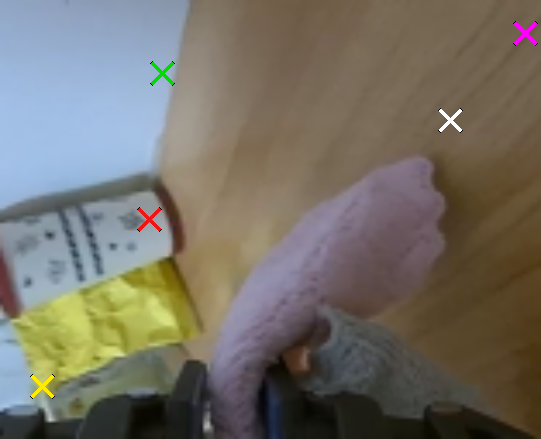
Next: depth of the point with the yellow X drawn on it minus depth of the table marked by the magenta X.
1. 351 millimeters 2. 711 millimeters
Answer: 1
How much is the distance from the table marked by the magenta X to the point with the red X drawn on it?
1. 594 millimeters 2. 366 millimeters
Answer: 2
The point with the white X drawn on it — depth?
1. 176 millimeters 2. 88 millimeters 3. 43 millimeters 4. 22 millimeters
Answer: 1
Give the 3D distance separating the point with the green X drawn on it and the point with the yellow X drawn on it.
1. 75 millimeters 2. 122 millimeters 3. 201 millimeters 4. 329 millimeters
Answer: 4
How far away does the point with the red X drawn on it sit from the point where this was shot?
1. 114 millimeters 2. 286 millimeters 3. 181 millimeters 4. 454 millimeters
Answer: 4
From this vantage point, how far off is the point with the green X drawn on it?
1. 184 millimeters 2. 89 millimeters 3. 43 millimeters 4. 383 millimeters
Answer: 4
